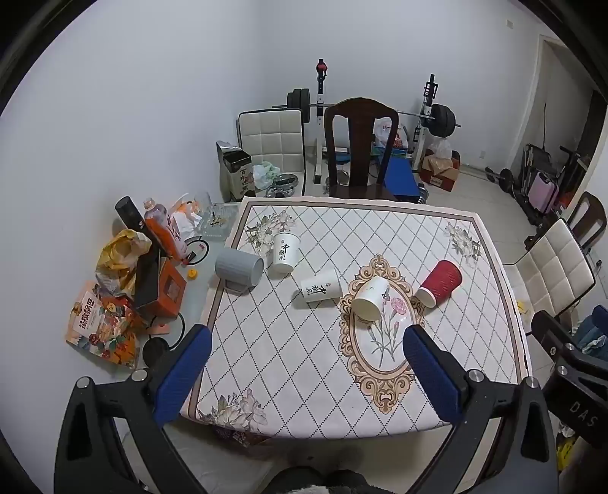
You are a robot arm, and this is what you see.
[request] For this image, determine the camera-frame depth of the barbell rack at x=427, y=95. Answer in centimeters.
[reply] It's about 152.1 cm away.
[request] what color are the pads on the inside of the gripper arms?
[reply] The pads are dark blue.
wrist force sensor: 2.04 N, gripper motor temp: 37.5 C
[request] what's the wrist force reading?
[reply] 2.04 N
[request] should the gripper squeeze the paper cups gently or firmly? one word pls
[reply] Gently
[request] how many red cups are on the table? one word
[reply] One
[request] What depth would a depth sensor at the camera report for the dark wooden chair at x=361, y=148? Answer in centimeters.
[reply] It's roughly 121.7 cm from the lens.
